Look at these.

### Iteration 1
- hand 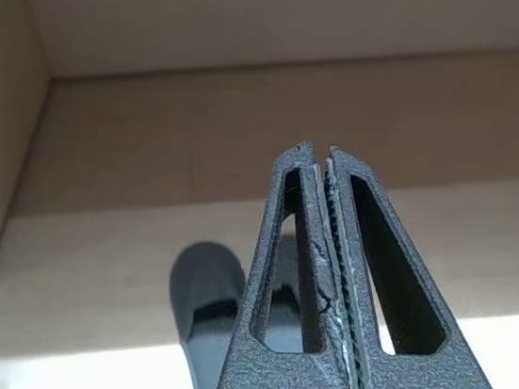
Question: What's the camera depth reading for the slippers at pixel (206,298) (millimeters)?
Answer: 863 millimeters

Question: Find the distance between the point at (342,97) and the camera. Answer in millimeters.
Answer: 1195 millimeters


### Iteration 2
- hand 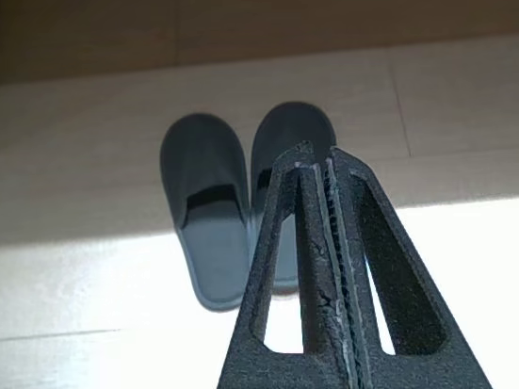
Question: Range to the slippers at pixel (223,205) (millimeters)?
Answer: 767 millimeters

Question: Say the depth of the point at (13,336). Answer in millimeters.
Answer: 730 millimeters

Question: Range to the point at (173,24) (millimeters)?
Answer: 938 millimeters


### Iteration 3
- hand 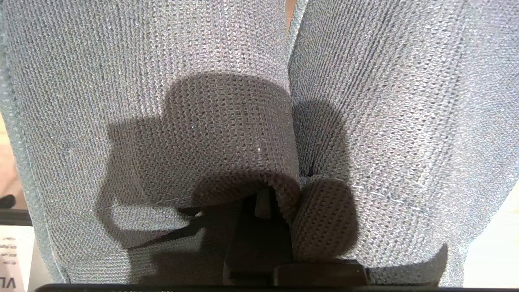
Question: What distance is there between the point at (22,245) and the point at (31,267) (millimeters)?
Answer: 31 millimeters

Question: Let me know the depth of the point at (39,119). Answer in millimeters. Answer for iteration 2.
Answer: 876 millimeters

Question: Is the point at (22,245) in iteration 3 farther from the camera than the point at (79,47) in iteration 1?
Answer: No


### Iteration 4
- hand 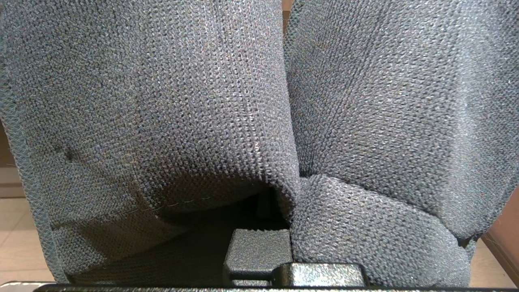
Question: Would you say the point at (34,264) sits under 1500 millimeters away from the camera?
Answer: Yes


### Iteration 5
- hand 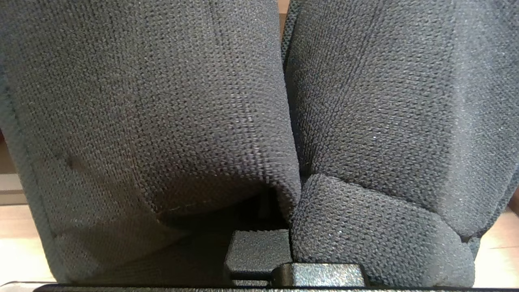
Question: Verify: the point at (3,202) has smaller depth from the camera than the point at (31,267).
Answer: No

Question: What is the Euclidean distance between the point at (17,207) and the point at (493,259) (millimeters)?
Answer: 1520 millimeters

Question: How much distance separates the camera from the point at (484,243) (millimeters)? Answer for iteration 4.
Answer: 817 millimeters


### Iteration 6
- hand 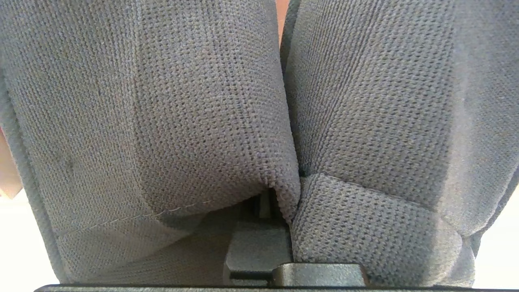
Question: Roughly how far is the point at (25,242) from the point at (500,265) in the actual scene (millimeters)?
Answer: 1410 millimeters

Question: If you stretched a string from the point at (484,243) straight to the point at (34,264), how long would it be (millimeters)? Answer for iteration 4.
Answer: 1338 millimeters

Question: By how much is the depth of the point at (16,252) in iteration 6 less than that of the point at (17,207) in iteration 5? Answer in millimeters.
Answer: 112 millimeters

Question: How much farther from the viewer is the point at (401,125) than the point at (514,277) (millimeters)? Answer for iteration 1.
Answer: 247 millimeters

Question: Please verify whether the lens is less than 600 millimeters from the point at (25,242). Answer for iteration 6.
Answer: No

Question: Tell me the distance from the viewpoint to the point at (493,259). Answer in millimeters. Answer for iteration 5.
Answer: 778 millimeters

